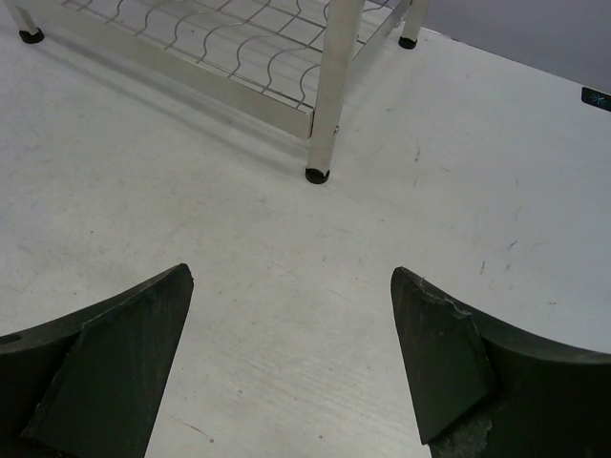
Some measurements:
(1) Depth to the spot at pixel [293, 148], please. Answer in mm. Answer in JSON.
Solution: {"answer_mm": 382}
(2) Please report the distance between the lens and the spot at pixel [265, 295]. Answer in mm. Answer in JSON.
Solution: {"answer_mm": 302}
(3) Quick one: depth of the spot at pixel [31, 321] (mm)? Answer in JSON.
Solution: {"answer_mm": 276}
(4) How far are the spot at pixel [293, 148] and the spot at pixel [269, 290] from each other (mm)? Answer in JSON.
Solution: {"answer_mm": 156}
